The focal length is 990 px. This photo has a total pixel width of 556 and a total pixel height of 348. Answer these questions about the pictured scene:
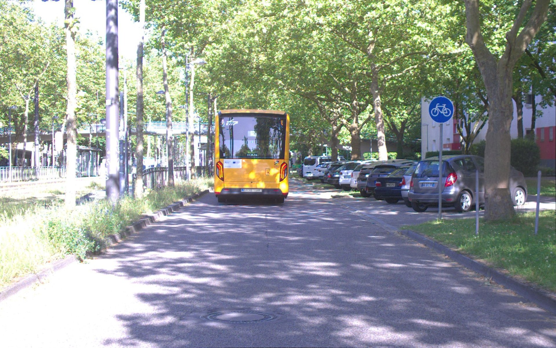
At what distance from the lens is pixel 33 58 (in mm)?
55626

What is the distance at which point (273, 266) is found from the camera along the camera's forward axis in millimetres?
13938

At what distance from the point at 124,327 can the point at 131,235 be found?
32.6 ft

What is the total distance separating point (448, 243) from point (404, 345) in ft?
27.2

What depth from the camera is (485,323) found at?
359 inches

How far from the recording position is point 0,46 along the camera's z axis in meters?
51.2

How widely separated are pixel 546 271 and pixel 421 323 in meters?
2.95

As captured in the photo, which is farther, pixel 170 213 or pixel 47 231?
pixel 170 213

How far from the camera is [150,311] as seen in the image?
31.9ft

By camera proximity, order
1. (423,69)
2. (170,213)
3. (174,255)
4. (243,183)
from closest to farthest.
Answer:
(174,255), (170,213), (243,183), (423,69)

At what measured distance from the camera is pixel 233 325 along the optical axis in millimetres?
9010

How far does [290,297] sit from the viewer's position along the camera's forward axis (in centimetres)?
1079

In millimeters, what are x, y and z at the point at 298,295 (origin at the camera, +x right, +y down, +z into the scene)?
(252, 1363, 10938)

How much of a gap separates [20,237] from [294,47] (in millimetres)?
40687

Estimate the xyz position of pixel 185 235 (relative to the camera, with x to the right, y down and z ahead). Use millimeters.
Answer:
(-1748, 1240, 19113)

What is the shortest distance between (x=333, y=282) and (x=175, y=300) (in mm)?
2454

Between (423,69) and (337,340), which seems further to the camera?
(423,69)

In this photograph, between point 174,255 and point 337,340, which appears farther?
point 174,255

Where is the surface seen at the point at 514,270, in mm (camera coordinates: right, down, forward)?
(2932, 1223, 12190)

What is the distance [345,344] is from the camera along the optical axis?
816cm

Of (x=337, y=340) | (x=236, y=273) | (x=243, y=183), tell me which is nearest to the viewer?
(x=337, y=340)

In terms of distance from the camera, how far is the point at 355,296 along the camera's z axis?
1102 centimetres

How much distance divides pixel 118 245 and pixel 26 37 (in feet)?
124
